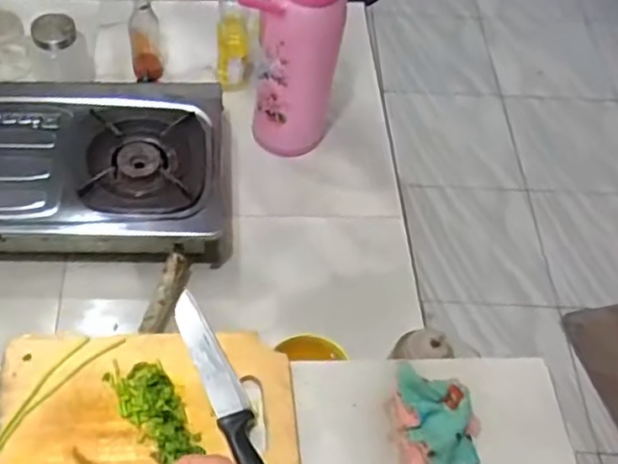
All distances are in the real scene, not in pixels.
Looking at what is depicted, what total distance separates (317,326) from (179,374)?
383 mm

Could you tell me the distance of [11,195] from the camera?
0.951 m

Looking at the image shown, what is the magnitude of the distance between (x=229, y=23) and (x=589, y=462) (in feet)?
4.271

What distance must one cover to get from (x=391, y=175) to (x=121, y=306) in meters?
0.557

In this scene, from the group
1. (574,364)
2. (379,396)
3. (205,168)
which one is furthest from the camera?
(574,364)

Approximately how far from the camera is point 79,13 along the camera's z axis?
1.327 metres

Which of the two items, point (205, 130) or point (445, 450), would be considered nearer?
point (445, 450)

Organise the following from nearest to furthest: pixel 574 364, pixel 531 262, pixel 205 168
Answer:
pixel 205 168, pixel 574 364, pixel 531 262

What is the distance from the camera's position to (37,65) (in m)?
1.227

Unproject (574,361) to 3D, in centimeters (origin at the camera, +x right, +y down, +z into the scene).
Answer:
(66.6, 33.9, 172.0)

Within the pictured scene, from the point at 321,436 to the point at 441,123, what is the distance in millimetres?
1695

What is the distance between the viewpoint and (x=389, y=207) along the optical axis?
3.832 ft

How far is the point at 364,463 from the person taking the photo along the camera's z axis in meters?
0.607

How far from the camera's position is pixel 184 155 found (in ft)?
3.365

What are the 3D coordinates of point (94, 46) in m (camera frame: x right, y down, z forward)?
(-0.458, -0.395, 1.301)

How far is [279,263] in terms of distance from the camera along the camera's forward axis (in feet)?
3.450

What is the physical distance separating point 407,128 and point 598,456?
999 mm

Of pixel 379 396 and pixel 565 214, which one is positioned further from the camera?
pixel 565 214

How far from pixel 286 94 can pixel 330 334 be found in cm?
43.0

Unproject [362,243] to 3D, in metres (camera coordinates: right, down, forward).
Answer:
(0.086, 0.022, 1.092)

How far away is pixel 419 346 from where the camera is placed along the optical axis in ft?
2.515

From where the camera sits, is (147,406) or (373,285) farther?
(373,285)

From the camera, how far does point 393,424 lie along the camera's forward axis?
2.055 ft
